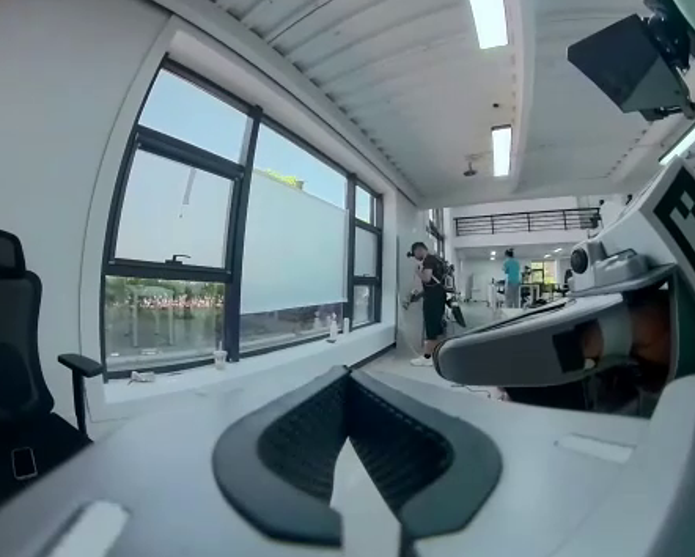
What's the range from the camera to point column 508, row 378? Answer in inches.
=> ~4.5in
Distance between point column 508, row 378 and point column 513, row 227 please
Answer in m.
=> ~7.202m
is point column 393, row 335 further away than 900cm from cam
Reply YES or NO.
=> NO
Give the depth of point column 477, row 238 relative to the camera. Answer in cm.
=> ~614.3cm
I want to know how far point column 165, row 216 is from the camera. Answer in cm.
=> ~128.9cm
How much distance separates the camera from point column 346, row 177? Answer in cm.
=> ~312.7cm
